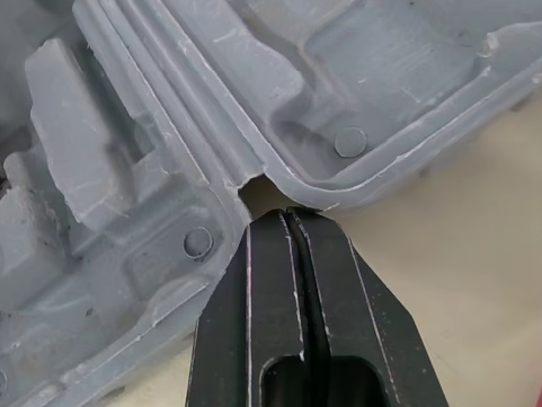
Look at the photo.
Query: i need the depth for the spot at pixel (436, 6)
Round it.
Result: 0.11 metres.
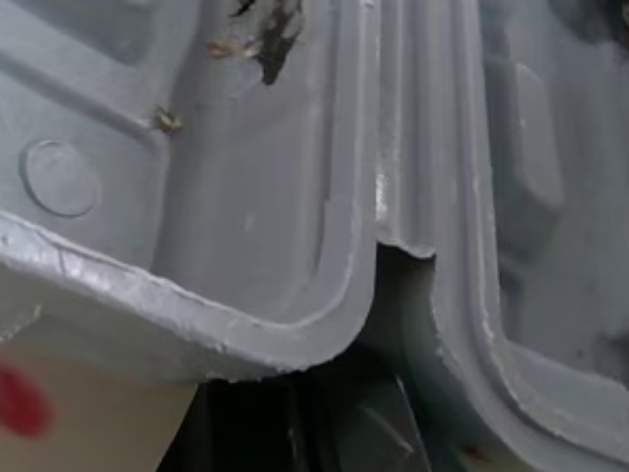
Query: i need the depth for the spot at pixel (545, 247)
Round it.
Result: 0.13 metres.
